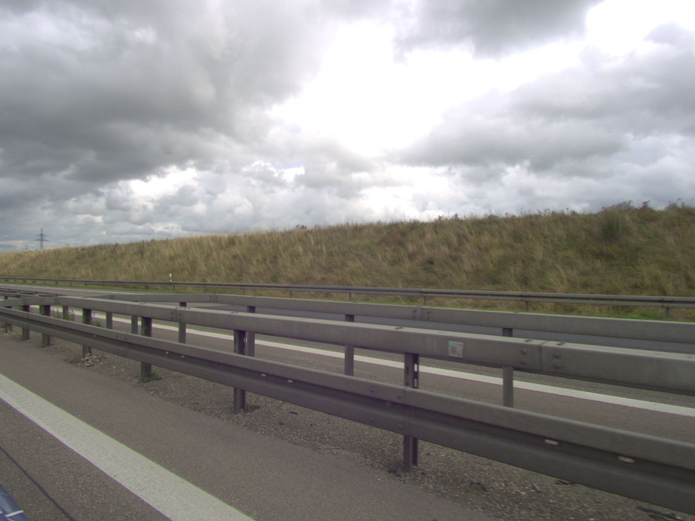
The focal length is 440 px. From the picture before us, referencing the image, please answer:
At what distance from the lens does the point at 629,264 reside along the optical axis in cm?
2269

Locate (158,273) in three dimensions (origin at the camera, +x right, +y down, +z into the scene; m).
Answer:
(-21.18, 1.41, 47.86)

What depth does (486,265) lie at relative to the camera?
2679 centimetres

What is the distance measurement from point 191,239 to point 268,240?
631 inches

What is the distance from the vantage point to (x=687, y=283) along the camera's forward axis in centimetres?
2050

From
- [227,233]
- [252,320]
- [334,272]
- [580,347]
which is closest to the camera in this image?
[580,347]

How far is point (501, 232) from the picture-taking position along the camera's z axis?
29.4 m

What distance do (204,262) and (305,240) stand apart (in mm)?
12274

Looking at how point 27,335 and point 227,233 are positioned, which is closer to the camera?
point 27,335

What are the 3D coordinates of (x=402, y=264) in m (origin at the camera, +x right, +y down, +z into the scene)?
(3.76, 0.24, 30.36)

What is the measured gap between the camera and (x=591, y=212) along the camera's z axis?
26973mm

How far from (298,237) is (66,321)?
2935cm

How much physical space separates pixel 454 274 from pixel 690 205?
13538 mm

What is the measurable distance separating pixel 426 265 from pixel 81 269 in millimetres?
55228

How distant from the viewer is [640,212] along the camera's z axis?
86.3 feet

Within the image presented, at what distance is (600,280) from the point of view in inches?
887

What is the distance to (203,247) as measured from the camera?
49346 millimetres

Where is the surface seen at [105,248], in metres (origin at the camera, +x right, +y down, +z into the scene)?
(-39.98, -1.89, 70.28)

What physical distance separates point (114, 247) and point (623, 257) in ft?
216

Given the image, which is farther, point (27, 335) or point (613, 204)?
point (613, 204)

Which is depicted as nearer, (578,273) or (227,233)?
(578,273)

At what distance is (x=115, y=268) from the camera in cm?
5612

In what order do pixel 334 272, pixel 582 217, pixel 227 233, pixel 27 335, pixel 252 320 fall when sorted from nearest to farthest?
1. pixel 27 335
2. pixel 252 320
3. pixel 582 217
4. pixel 334 272
5. pixel 227 233
